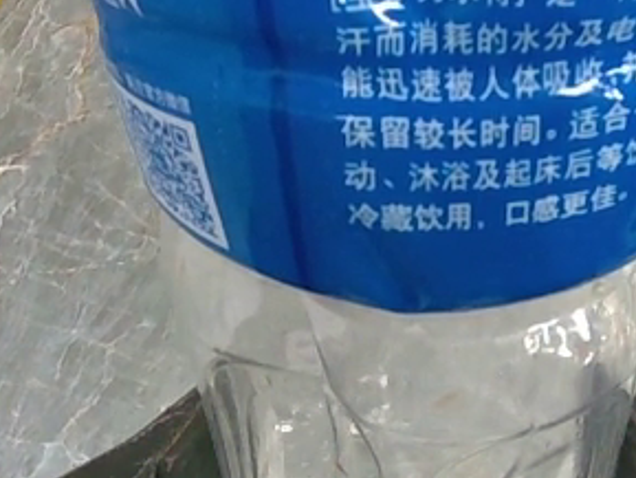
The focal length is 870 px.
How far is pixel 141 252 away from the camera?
13.90 inches

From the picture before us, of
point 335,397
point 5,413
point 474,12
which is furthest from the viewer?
point 5,413

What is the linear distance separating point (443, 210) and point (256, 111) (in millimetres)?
17

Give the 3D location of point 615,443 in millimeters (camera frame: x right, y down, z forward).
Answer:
(40, 28, 112)

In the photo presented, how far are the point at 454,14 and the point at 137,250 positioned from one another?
0.997 ft

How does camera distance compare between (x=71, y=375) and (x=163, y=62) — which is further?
(x=71, y=375)

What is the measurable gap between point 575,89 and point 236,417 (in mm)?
68

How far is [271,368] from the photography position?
10.1 centimetres

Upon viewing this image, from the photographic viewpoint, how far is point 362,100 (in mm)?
66

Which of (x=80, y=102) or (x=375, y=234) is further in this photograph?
(x=80, y=102)

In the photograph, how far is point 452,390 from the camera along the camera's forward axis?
0.094m

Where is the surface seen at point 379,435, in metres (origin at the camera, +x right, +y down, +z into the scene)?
(0.007, 0.023, 0.100)

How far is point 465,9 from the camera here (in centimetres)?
6.1

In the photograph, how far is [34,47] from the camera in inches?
14.18

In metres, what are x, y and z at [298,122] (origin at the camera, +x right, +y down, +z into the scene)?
(-0.001, -0.009, 0.068)

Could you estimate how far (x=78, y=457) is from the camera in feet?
1.138

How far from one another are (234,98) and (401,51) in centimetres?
1.4

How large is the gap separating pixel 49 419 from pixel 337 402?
27.6 cm

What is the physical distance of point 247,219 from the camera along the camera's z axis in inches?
3.01

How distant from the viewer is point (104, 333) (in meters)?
0.351

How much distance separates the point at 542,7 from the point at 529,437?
0.195 ft

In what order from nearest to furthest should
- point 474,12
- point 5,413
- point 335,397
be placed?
point 474,12 < point 335,397 < point 5,413
